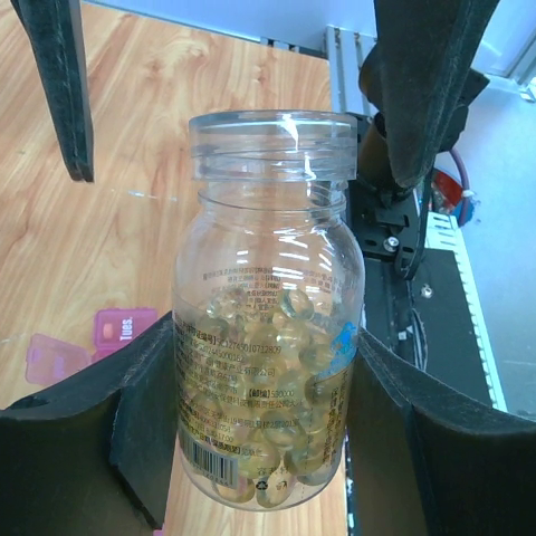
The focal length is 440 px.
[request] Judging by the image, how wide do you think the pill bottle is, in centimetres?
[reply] 4.6
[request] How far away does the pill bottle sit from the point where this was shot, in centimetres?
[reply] 9.5
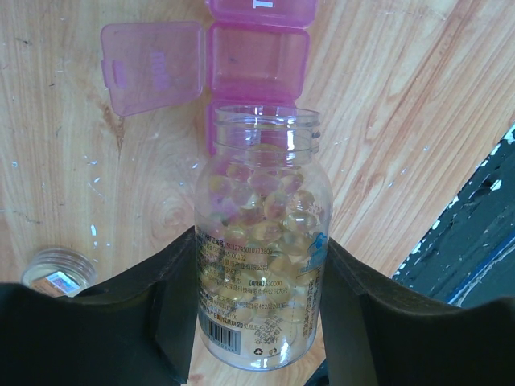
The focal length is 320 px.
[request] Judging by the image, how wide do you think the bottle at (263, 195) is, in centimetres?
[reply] 4.8
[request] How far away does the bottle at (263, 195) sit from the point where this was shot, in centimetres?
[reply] 10.2
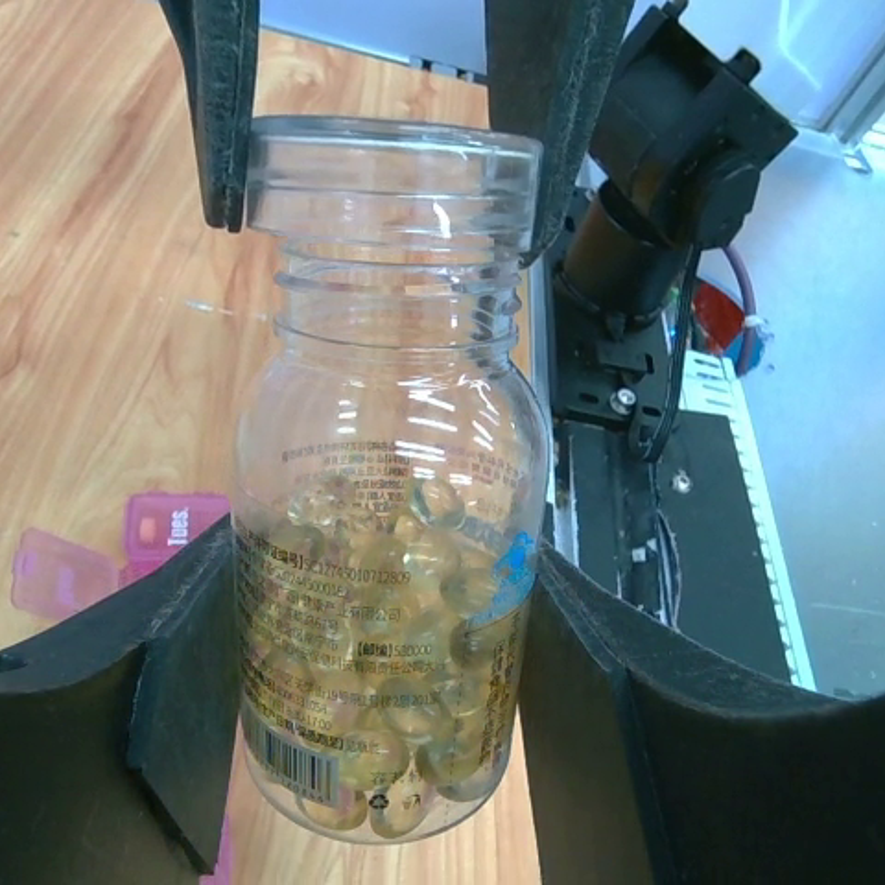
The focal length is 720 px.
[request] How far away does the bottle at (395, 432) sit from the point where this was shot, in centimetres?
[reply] 9.2
